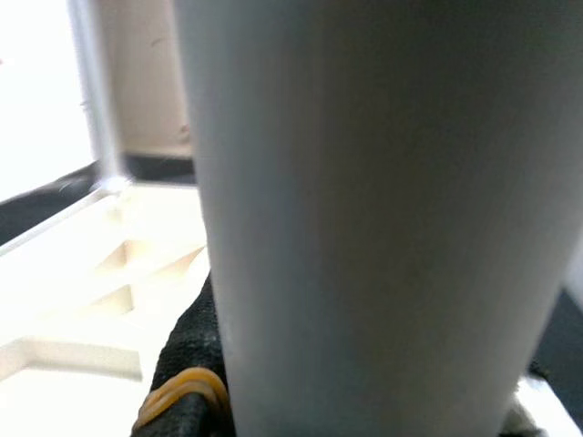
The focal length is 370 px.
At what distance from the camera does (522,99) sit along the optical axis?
0.129ft

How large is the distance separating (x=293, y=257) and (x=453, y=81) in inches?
1.09

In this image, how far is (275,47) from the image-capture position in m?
0.04

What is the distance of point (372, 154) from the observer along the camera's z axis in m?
0.04

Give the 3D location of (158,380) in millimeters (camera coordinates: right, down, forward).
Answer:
(-25, 30, 65)

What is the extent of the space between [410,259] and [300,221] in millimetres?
14

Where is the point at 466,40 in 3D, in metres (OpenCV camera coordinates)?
(0.017, -0.018, 0.037)

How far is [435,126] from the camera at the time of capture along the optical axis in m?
0.04

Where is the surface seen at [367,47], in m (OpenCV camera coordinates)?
(0.008, -0.018, 0.039)

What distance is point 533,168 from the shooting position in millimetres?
43

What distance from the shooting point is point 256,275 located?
0.175 ft

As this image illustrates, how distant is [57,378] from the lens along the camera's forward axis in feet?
0.92

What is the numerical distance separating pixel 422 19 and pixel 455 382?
0.159 feet

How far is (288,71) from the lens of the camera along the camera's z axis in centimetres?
4.1

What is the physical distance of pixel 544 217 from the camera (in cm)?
4.6

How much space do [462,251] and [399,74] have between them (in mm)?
23

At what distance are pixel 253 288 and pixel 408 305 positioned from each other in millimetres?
22
